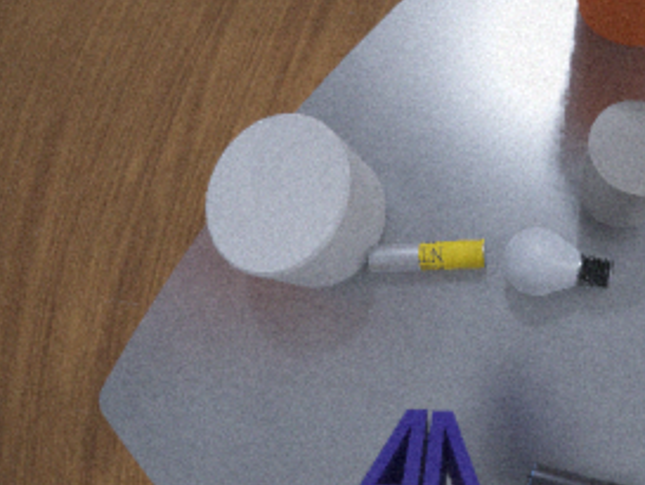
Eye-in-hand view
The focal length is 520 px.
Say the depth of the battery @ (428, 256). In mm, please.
Close to 188mm.

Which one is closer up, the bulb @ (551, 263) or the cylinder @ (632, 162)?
Going with the cylinder.

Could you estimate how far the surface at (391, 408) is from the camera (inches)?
7.7in.

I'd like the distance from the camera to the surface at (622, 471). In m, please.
It's 0.154m away.

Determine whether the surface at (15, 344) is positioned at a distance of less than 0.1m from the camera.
No.

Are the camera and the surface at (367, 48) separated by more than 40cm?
No.

